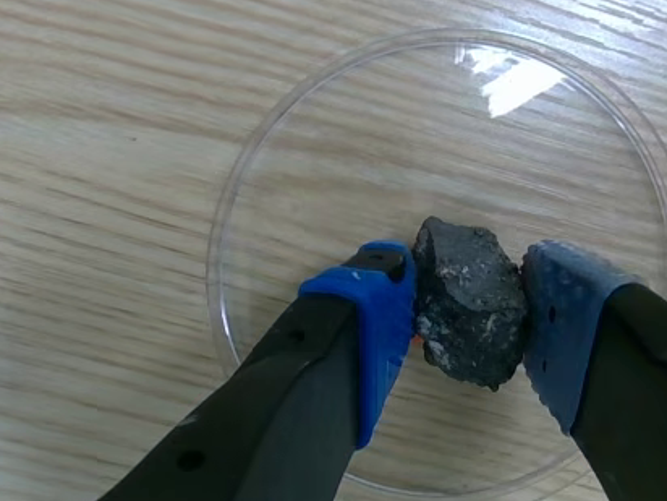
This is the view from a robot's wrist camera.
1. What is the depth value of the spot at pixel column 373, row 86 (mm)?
127 mm
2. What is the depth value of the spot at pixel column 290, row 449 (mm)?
90 mm
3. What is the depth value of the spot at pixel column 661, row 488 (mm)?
91 mm
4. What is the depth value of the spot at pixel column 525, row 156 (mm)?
127 mm
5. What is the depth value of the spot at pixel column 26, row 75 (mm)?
128 mm
